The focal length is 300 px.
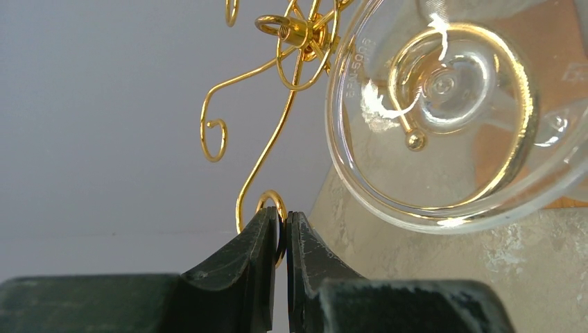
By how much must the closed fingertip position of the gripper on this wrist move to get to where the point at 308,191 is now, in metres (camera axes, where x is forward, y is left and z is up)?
(0.504, -0.030, -0.026)

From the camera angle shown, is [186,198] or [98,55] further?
[186,198]

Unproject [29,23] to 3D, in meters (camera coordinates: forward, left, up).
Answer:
(0.339, 0.306, 0.165)

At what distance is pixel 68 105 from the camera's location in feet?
1.28

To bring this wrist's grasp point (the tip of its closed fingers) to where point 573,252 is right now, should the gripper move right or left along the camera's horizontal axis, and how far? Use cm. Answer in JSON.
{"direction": "right", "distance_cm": 29.3}

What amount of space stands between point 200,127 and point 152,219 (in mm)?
192

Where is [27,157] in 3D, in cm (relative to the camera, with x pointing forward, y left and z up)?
(39.8, 36.4, 1.4)

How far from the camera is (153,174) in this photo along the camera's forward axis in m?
0.49

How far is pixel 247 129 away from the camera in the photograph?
0.52m

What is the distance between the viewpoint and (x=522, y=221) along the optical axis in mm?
345

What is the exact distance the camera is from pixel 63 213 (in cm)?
45.1

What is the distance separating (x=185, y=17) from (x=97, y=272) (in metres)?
0.38

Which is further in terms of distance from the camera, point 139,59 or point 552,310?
point 139,59

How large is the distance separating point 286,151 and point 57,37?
1.208 ft

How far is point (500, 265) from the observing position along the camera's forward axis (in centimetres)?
36.0

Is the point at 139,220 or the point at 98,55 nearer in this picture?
the point at 98,55

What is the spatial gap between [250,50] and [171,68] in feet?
0.39

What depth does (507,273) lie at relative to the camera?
0.35 meters

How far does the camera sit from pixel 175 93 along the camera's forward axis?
438mm

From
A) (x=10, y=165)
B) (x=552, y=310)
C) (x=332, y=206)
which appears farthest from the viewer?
(x=332, y=206)

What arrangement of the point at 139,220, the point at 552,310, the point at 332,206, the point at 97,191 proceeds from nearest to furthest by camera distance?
the point at 552,310, the point at 97,191, the point at 139,220, the point at 332,206

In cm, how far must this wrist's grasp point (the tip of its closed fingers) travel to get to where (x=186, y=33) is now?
36.1

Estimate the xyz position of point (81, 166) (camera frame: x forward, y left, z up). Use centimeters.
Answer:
(43.2, 31.5, 0.1)

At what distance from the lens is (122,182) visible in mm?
468

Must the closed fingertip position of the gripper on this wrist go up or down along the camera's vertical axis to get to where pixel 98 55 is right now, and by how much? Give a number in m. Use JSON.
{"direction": "up", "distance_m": 0.167}

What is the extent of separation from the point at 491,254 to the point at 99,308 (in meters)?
0.44

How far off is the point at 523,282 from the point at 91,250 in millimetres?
592
